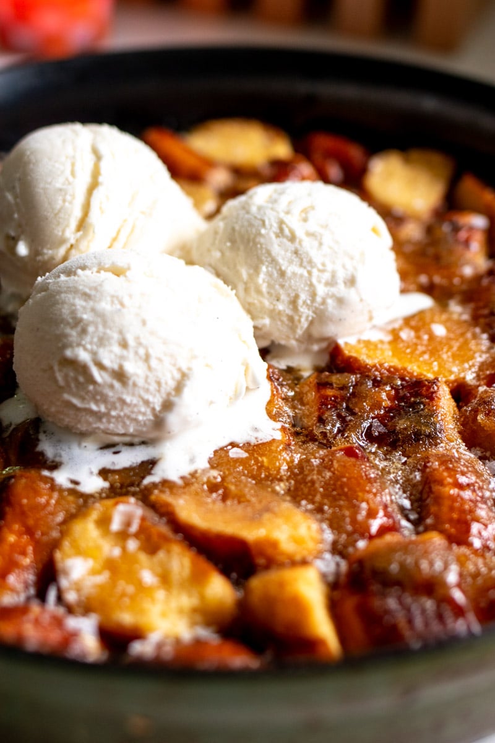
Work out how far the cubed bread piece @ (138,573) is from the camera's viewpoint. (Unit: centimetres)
24.1 centimeters.
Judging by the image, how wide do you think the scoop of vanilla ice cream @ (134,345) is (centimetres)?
5.2 centimeters.
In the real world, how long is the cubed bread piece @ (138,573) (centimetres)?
3.6 centimeters.
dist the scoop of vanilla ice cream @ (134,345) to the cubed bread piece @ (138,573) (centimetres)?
5.1 centimeters.
